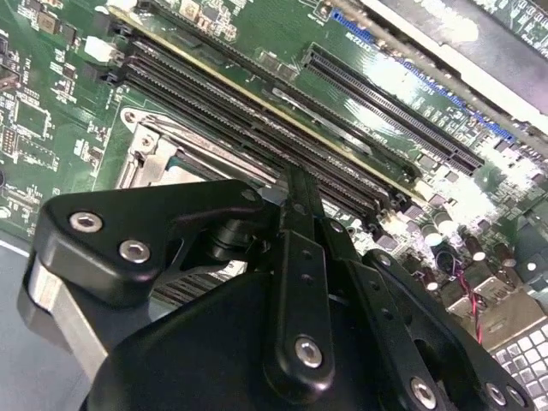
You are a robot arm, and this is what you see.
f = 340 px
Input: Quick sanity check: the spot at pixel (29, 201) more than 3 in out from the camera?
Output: Yes
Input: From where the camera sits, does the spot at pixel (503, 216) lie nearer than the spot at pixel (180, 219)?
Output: No
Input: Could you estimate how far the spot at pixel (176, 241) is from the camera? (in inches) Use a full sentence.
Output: From the lens, the spot at pixel (176, 241) is about 3.7 in away.
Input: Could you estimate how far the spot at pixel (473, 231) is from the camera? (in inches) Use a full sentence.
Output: The camera sees the spot at pixel (473, 231) at a depth of 7.0 in.
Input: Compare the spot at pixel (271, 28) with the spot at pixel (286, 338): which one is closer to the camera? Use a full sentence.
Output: Between the spot at pixel (271, 28) and the spot at pixel (286, 338), the one more in the foreground is the spot at pixel (286, 338).
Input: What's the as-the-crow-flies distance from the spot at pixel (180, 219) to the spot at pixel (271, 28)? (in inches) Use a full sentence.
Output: A string stretched from the spot at pixel (180, 219) to the spot at pixel (271, 28) would measure 3.7 in.
